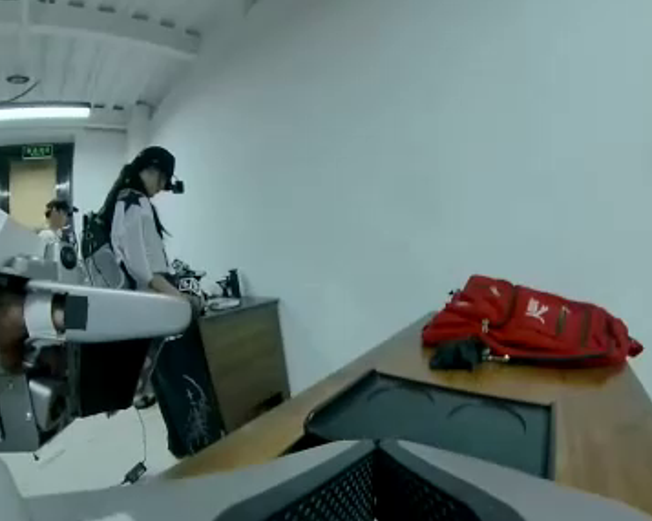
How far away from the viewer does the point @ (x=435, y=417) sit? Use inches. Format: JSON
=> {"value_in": 9}
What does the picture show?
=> A room with wooden tables along a pale wall, a bag and a dark tray on the nearest one, and people working at the left.
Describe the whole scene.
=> Wooden tables stand against a plain, pale wall, with a red bag and a black tray on the closest one. On the left, a person in a dark cap with a device on the front stands at another table, and a second person is farther back. Parts of white and grey robotic equipment appear at the left and bottom edges.
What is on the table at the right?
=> A red bag
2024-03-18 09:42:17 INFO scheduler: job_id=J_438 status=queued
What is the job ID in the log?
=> The job ID is J_438.
